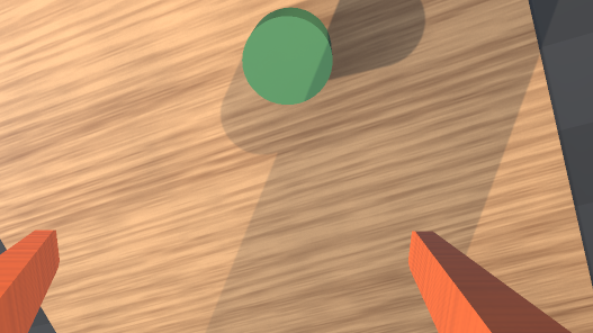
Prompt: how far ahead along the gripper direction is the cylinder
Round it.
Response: 16 cm.

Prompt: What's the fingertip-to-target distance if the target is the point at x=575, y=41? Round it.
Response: 25 cm.

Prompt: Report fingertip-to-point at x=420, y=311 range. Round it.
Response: 27 cm.

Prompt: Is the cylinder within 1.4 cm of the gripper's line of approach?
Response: No.

